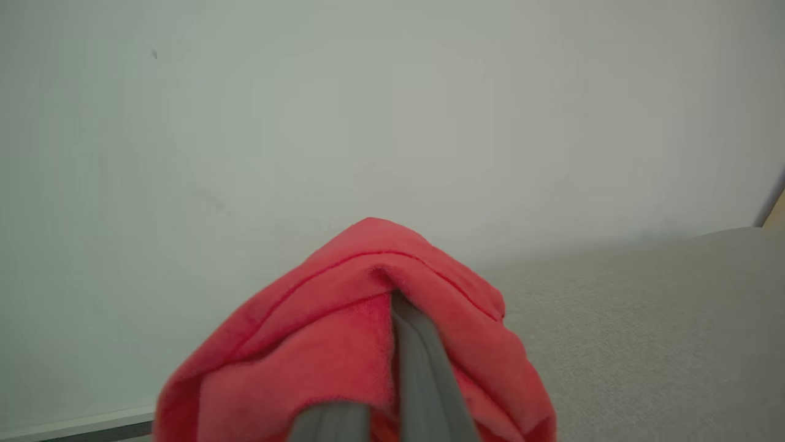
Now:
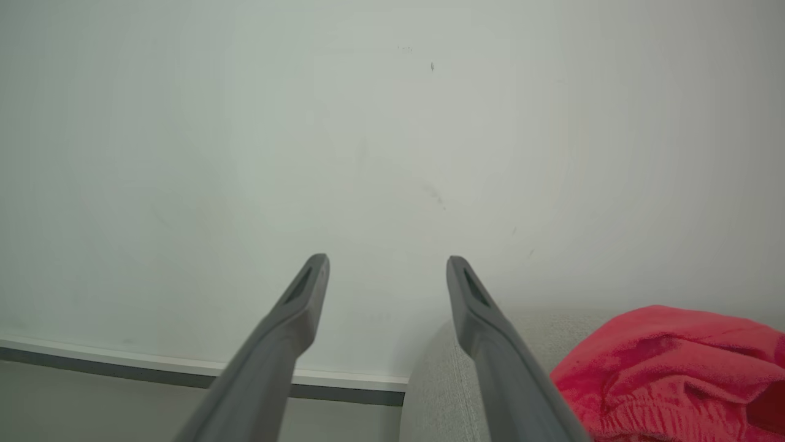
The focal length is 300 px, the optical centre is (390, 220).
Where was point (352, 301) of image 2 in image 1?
[160, 335]
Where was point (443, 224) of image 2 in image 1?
[233, 238]
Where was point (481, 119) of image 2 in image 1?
[235, 122]
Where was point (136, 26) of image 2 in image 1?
out of view
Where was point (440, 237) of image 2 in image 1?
[235, 251]
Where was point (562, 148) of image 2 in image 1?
[336, 142]
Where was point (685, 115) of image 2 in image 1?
[448, 96]
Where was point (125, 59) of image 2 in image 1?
out of view
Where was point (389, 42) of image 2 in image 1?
[87, 47]
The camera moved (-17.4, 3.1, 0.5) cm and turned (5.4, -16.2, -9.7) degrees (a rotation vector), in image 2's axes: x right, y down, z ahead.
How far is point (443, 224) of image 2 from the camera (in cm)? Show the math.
In image 1: (233, 238)
Lens distortion: small
With the camera's turn undone = (233, 238) rotated by (-5.4, 16.2, 9.7) degrees = (326, 246)
Parallax in x = 326 - 443 = -117 px
Pixels from centre = 326 - 390 = -64 px
Depth = (focal length * move right - pixels from centre * move ahead) / parallax = (300 * (-17.4) - (-64) * 0.5) / (-117) = (-5220 - (-32)) / (-117) = -5188 / (-117) = 44.3 cm
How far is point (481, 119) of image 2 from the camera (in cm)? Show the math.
In image 1: (235, 122)
Lens distortion: small
With the camera's turn undone = (235, 122) rotated by (-5.4, 16.2, 9.7) degrees = (347, 144)
Parallax in x = 347 - 481 = -134 px
Pixels from centre = 347 - 390 = -43 px
Depth = (focal length * move right - pixels from centre * move ahead) / parallax = (300 * (-17.4) - (-43) * 0.5) / (-134) = (-5220 - (-21.5)) / (-134) = -5198.5 / (-134) = 38.8 cm
